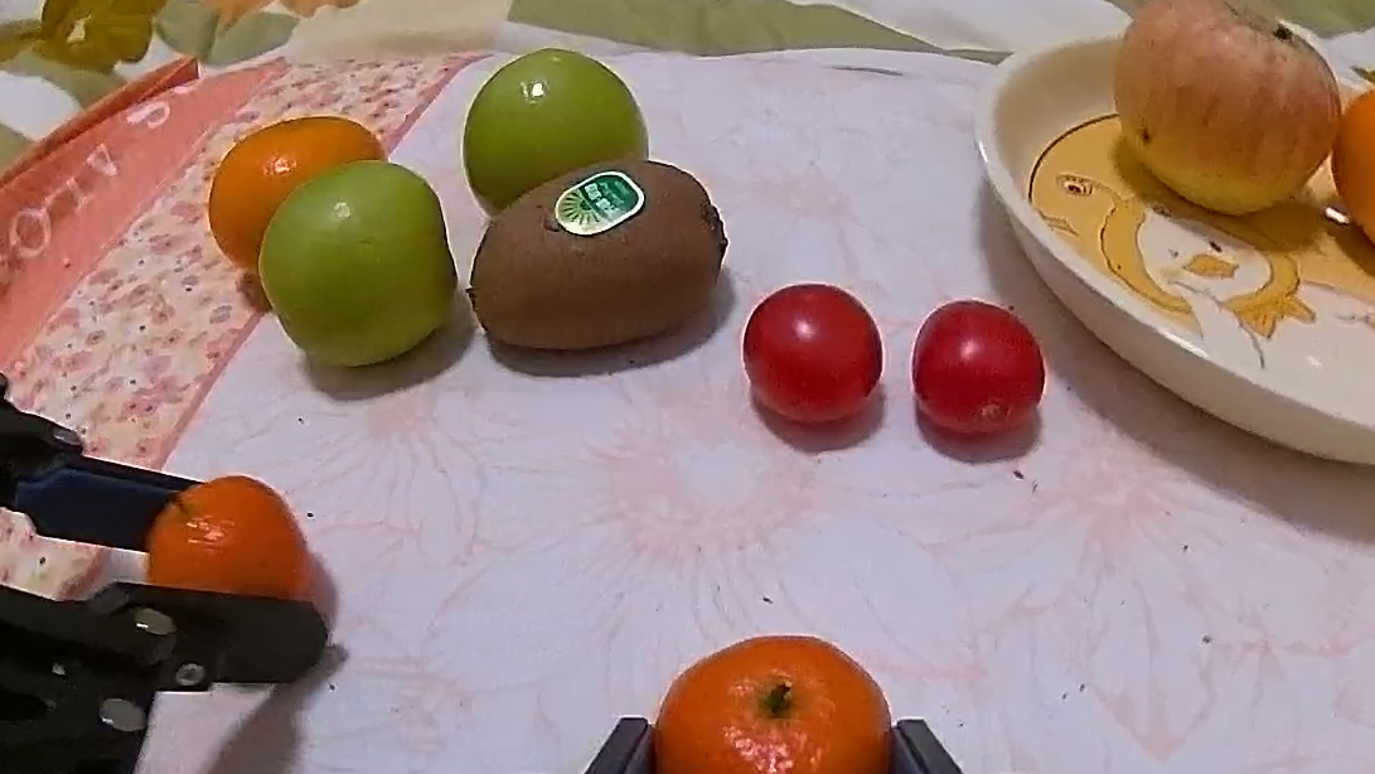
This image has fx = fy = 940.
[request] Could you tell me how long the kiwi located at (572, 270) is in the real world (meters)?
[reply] around 0.065 m
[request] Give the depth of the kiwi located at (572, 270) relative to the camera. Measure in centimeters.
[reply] around 21.1 cm
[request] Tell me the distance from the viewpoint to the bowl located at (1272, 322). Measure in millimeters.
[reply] around 227 mm
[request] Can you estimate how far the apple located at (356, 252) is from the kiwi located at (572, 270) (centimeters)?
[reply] around 5.4 cm
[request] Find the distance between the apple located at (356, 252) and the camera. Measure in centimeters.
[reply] around 20.5 cm
